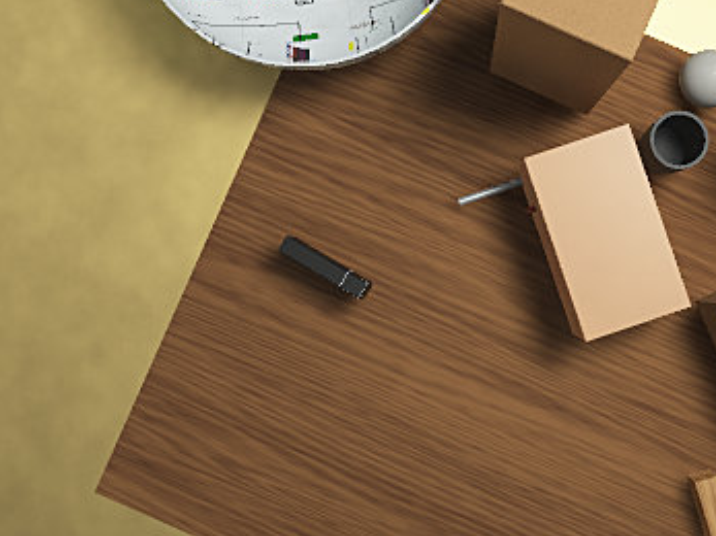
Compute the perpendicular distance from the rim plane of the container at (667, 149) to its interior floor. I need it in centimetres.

5.2 cm

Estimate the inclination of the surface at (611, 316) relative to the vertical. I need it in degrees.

90 deg

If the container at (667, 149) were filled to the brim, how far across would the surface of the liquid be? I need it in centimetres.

3.3 cm

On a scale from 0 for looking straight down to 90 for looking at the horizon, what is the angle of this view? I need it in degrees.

5 deg

